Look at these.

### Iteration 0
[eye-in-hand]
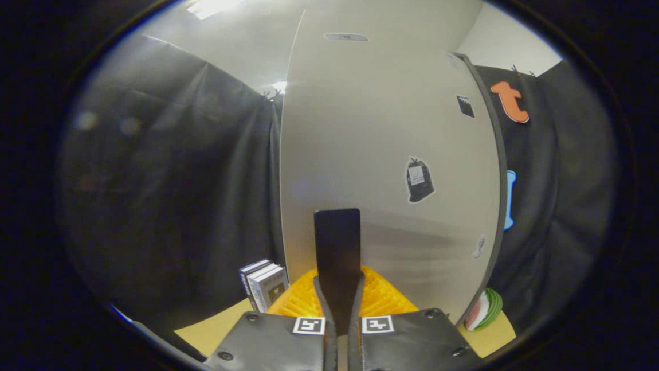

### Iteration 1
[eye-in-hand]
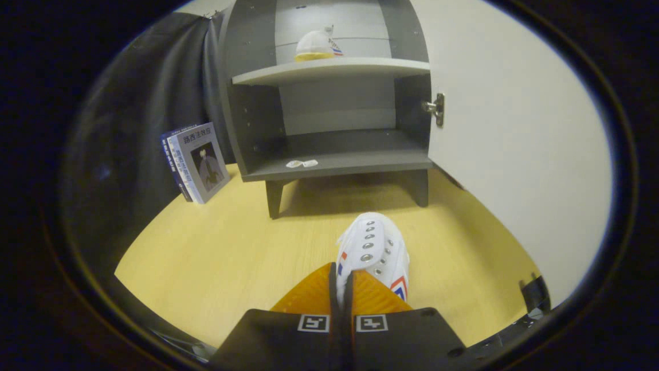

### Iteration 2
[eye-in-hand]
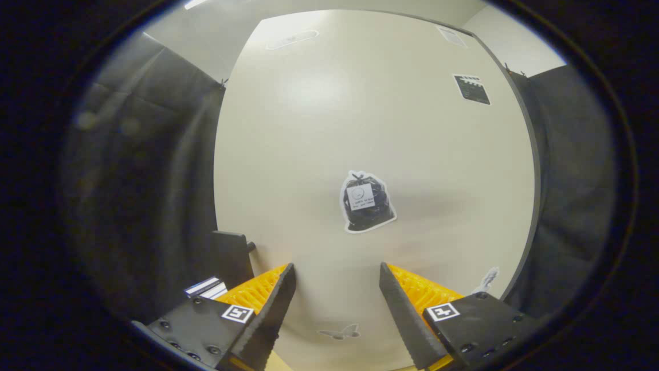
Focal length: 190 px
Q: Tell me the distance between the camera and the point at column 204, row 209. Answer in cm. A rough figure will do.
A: The estimated depth of the point at column 204, row 209 from the camera is 70 centimeters.
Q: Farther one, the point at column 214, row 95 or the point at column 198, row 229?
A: Comparing the point at column 214, row 95 with the point at column 198, row 229, the object at greater depth is the point at column 214, row 95.
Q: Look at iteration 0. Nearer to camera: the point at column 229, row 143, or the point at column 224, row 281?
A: Between the point at column 229, row 143 and the point at column 224, row 281, the one that comes first in depth is the point at column 224, row 281.
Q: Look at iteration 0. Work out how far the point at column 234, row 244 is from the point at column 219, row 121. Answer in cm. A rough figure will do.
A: Taking depth into account, the point at column 234, row 244 and the point at column 219, row 121 are 67 centimeters apart.
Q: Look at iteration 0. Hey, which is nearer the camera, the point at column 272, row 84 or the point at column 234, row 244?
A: Measured from the camera, the closer of the point at column 272, row 84 and the point at column 234, row 244 is the point at column 234, row 244.
